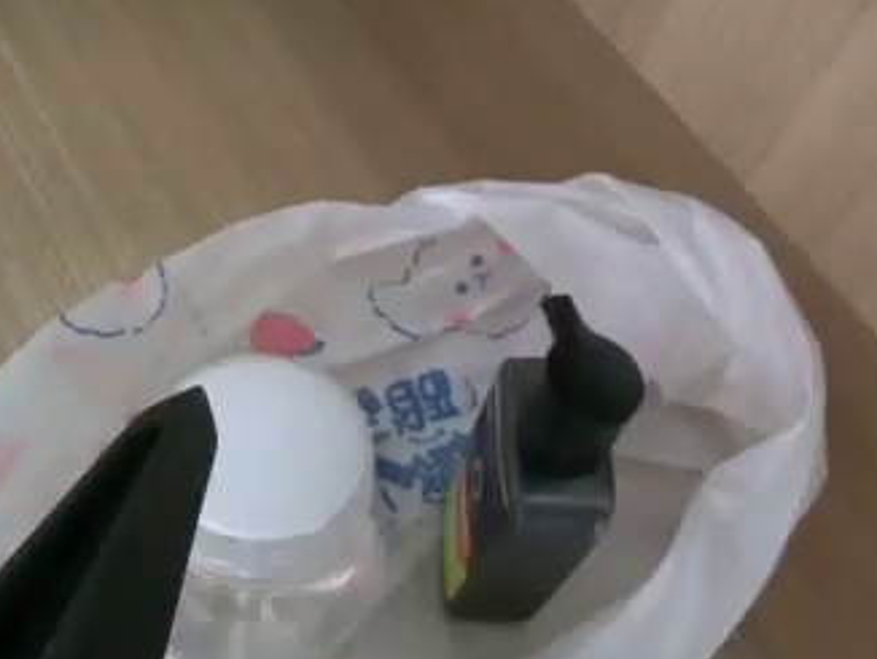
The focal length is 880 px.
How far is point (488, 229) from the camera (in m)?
0.38
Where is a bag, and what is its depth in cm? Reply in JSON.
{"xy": [375, 289], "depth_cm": 38.6}
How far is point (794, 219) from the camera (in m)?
0.49
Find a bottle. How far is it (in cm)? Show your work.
Position in the image: (531, 485)
Edge pixels: (471, 440), (613, 497)
Apparent span = √((613 − 471)² + (497 − 440)²) = 153 px
Real span ≈ 5.2 cm
Depth = focal length × real span / apparent span = 880 × 5.2 / 153 = 29.9 cm
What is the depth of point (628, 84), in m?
0.54
